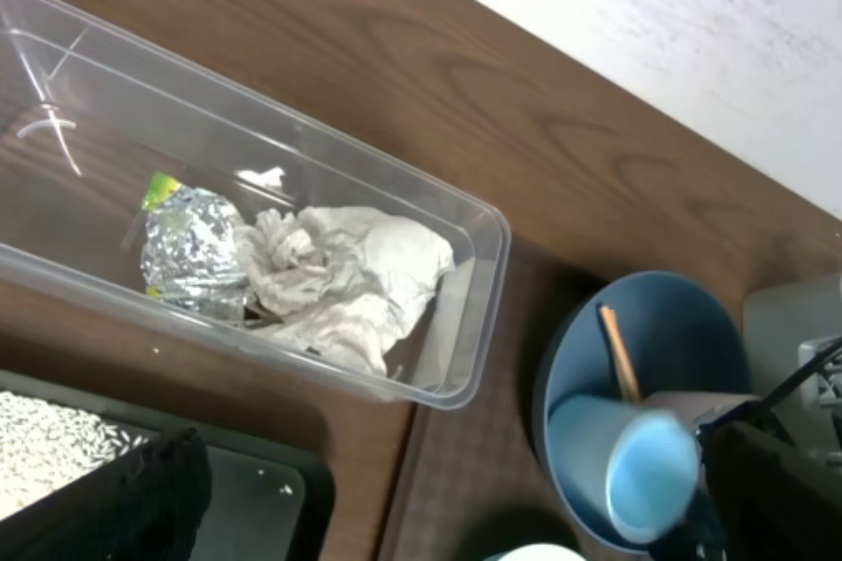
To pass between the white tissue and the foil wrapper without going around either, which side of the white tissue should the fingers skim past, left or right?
left

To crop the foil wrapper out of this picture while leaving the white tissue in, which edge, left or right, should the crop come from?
left

